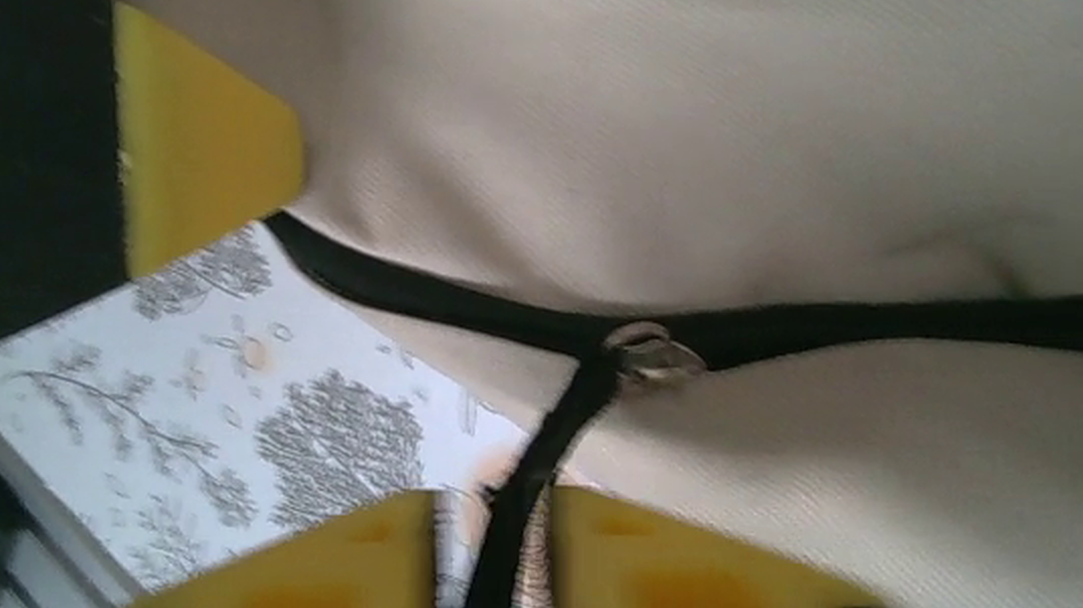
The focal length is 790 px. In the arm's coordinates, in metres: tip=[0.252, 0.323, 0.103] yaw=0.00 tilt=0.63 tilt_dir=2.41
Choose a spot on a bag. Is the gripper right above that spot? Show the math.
Bag: at (710, 41)
Where the gripper would land: (672, 383)
Offset right in the picture ≈ 0.008 m
Offset up in the picture ≈ 0.070 m
Picture right, in the arm's axes = (cos(yaw), sin(yaw)) = (cos(0.00), sin(0.00)) = (1.000, 0.000)
Picture up, in the arm's axes = (-sin(yaw), cos(yaw)) = (0.000, 1.000)
Move = offset right × picture right + offset up × picture up = 0.008 × (1.000, 0.000) + 0.070 × (0.000, 1.000) = (0.008, 0.070) m
Goal = tip + move = (0.252, 0.323) + (0.008, 0.070) = (0.260, 0.393) m
Length of the move = √(0.008² + 0.070²) = 0.070 m
Lined up (within 0.02 m)? 0.070 ≥ 0.02, so no
